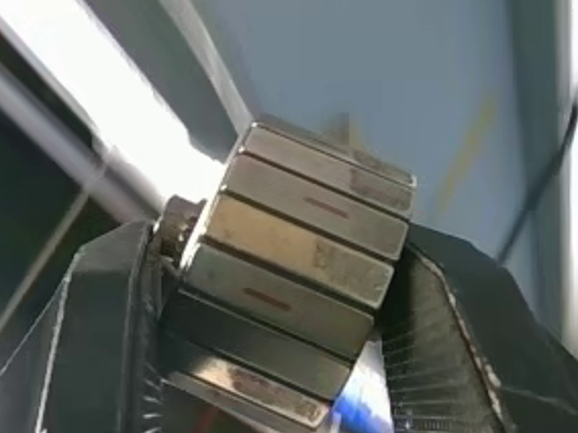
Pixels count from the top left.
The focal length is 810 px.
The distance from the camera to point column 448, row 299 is 3.2 in.
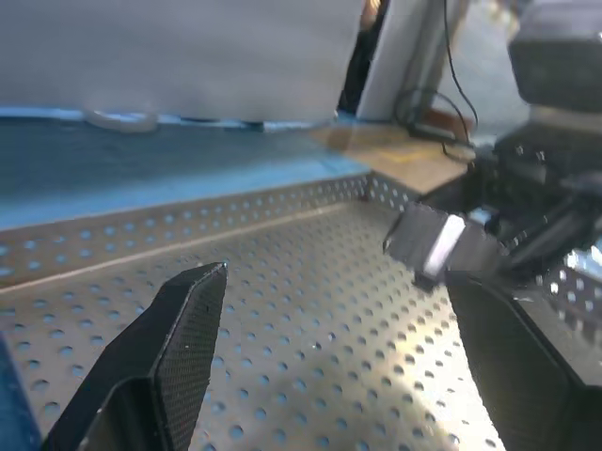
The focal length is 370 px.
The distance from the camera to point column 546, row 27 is 6.1 in.
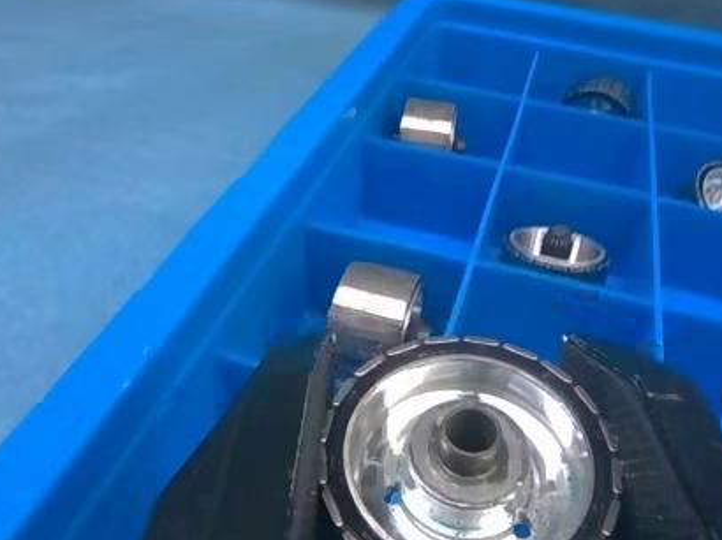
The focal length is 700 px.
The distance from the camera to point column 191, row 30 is 16.8 in.
